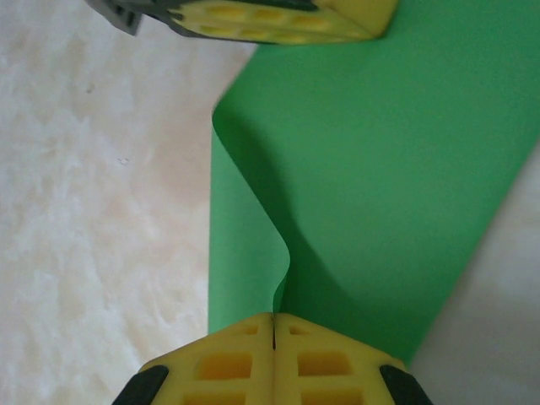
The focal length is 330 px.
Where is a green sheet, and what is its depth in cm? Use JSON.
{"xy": [374, 155], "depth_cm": 10.0}
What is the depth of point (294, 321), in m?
0.084
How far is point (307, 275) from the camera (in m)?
0.103
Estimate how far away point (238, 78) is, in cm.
13.1
